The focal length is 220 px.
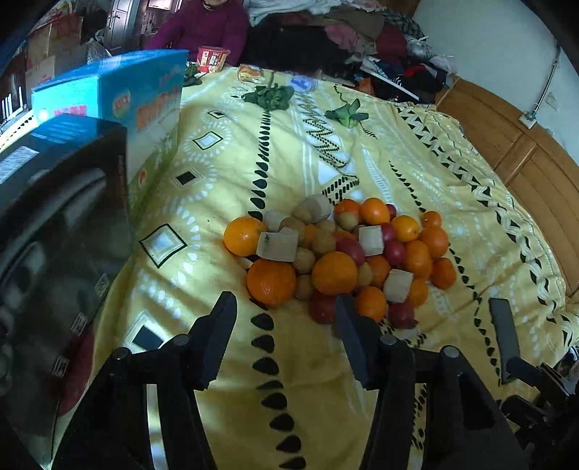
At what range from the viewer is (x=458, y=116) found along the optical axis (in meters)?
0.831

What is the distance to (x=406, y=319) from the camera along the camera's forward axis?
19.2 centimetres

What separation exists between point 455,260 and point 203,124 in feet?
1.539

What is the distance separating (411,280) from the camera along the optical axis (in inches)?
8.11

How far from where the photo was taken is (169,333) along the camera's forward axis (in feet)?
0.418

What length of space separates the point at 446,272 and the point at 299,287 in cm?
20.9

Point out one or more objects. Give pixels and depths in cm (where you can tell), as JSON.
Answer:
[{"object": "blue carton", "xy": [145, 101], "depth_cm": 12.8}, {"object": "large orange", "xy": [270, 281], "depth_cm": 16.7}, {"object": "dark box", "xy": [62, 170]}]

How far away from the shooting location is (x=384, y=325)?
0.641 feet

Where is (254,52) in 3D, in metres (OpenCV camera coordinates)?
(-0.202, -1.120, 0.960)

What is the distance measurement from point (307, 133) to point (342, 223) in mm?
278

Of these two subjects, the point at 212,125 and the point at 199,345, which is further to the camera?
the point at 212,125

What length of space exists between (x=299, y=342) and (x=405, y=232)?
0.172 meters

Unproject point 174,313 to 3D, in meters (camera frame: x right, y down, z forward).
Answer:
(-0.082, 0.052, 0.140)

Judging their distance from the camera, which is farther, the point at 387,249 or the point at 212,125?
the point at 212,125

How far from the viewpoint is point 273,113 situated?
0.466m

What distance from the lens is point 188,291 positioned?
158mm

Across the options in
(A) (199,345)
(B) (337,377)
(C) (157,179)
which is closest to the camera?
(A) (199,345)

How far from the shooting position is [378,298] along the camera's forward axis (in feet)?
0.622
